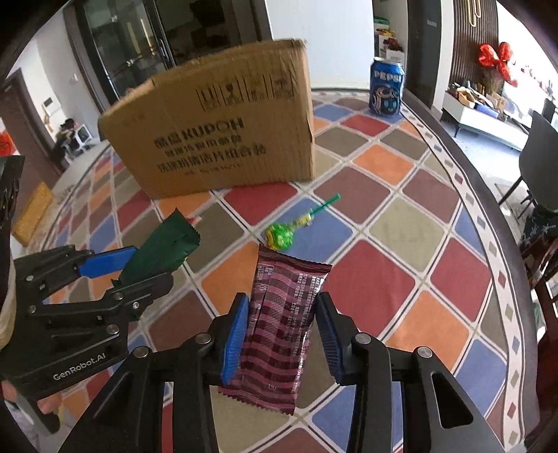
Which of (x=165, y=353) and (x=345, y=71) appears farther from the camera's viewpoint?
(x=345, y=71)

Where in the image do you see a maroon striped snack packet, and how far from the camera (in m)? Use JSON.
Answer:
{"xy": [282, 324], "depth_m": 0.111}

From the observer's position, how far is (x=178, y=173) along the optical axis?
0.22 m

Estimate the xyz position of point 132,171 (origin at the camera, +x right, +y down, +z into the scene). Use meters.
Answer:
(-0.190, -0.088, 0.215)

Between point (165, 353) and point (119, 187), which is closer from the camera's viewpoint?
point (165, 353)

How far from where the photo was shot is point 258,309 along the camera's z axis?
4.50 inches

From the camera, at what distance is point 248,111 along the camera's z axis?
0.530ft

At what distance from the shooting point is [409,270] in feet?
0.54

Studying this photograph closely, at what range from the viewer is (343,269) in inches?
6.96

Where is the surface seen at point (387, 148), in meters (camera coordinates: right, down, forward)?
(0.150, -0.130, 0.260)

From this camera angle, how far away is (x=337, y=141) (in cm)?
27.9

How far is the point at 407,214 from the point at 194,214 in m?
0.24

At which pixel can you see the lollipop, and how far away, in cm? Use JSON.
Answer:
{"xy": [279, 237], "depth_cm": 18.0}

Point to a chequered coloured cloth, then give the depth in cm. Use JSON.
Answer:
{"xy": [401, 251], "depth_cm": 17.7}

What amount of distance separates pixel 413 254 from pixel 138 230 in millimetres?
324

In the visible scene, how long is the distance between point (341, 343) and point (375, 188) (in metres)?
0.20

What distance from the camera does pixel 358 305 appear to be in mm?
158

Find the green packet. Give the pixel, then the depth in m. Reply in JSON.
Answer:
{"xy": [164, 247], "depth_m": 0.140}

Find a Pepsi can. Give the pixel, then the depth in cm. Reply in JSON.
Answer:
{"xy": [386, 85], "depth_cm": 26.2}

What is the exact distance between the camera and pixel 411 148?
0.843ft

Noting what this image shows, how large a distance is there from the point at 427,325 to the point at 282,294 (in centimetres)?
12.7

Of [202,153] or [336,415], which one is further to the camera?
[202,153]
